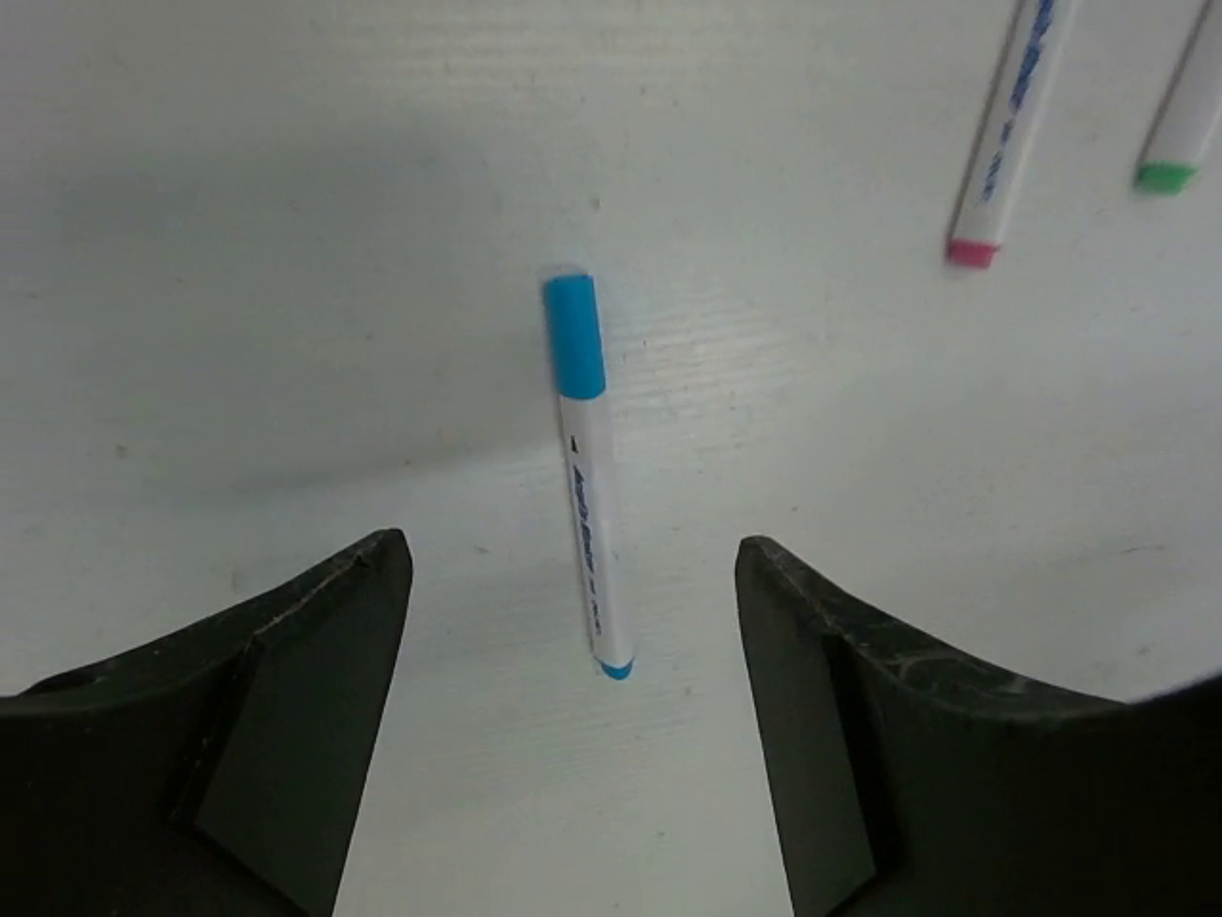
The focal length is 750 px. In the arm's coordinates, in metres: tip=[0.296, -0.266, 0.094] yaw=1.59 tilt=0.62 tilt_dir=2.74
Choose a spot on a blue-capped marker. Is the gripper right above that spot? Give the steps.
Blue-capped marker: at (569, 304)
Spot straight below the gripper: (516, 457)
Offset right in the image ≈ 0.013 m
Offset up in the image ≈ 0.042 m
Image right, in the arm's axes = (cos(yaw), sin(yaw)) = (cos(1.59), sin(1.59)) = (-0.019, 1.000)
Image up, in the arm's axes = (-sin(yaw), cos(yaw)) = (-1.000, -0.019)
Move = offset right · image right + offset up · image up = 0.013 · (-0.019, 1.000) + 0.042 · (-1.000, -0.019) = (-0.042, 0.012) m
New position = tip + move = (0.296, -0.266) + (-0.042, 0.012) = (0.254, -0.254) m
Distance to move = √((-0.042)² + 0.012²) = 0.044 m
Lined up (within 0.02 m)? 0.044 ≥ 0.02, so no
